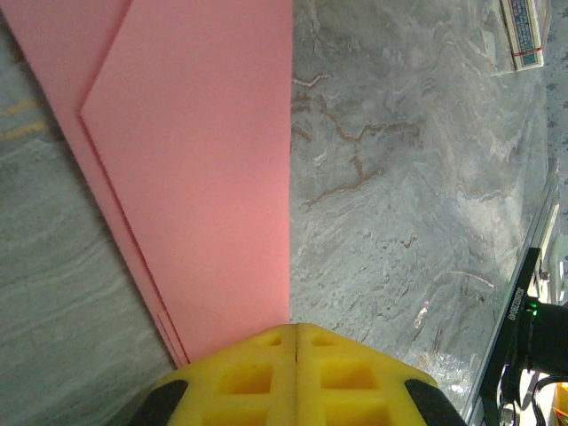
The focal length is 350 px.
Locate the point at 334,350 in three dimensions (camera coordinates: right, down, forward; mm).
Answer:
(10, 29, 75)

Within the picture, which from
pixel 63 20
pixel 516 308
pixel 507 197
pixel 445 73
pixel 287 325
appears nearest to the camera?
pixel 63 20

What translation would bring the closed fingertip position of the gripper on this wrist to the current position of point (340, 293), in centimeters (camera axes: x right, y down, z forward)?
(1.6, -0.8, 2.5)

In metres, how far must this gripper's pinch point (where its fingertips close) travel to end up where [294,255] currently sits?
0.02

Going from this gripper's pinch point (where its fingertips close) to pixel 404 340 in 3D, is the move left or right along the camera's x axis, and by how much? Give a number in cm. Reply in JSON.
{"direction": "right", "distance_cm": 5.1}

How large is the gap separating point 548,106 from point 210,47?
1.904 feet

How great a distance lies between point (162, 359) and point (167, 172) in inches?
1.53

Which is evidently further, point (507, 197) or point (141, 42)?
point (507, 197)

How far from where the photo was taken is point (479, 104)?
0.22 m

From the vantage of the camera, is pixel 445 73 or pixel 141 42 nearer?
pixel 141 42

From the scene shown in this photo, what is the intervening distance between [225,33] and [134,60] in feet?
0.07

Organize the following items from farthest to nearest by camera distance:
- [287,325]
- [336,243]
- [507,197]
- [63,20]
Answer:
[507,197] > [336,243] > [287,325] > [63,20]

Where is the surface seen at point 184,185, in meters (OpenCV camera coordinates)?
(-0.021, -0.006, 0.072)

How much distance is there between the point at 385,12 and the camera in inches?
5.18

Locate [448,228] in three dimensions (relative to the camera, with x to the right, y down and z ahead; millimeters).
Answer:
(88, 8, 191)

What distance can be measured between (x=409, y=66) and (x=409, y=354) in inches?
5.11

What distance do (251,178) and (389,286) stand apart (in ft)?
0.28

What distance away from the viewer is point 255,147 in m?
0.09

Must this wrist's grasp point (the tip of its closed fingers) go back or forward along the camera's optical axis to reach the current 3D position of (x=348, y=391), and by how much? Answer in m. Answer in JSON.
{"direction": "back", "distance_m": 0.033}

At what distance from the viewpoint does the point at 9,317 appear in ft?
0.17

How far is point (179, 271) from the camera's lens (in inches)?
2.85

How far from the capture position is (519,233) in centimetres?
33.3

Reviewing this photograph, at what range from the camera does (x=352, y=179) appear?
12.0 cm

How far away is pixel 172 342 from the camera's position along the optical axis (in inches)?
2.89

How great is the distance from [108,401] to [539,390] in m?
0.41

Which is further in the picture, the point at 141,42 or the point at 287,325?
the point at 287,325

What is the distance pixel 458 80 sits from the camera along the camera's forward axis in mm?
192
